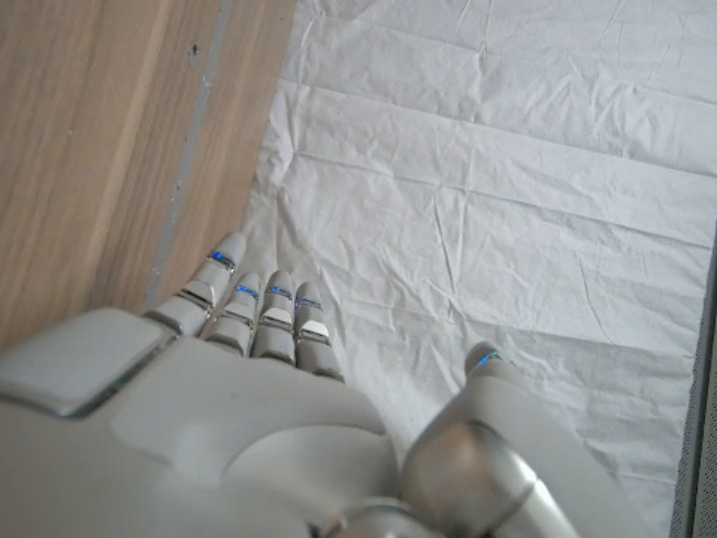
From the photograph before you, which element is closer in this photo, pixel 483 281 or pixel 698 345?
pixel 483 281

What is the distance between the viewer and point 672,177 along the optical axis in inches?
25.88

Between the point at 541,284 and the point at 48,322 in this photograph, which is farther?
the point at 541,284

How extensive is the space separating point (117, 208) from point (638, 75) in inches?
33.29

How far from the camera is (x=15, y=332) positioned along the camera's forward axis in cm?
12.2

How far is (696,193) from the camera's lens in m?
0.66

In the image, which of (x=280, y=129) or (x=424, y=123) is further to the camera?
(x=424, y=123)

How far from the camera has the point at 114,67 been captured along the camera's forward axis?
0.15 metres

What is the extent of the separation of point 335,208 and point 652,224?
0.57 m

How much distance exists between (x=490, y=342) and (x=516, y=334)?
5.8 centimetres

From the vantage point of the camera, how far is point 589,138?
63.1cm

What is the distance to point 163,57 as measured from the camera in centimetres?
18.9

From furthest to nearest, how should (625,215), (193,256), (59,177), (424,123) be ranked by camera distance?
1. (625,215)
2. (424,123)
3. (193,256)
4. (59,177)

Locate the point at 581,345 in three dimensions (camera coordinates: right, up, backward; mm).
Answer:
(375, -122, -599)

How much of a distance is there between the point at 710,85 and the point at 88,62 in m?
0.96

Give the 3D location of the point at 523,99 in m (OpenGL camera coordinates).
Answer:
(0.281, 0.271, -0.611)

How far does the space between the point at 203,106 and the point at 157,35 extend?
0.09 metres

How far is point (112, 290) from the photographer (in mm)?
185

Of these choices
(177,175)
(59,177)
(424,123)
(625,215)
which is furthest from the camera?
(625,215)

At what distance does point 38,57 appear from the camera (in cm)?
10.9

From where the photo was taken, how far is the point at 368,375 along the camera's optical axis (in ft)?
1.65

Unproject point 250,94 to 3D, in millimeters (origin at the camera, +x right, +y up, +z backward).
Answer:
(-131, 192, -389)

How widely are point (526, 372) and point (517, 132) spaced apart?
0.38 meters
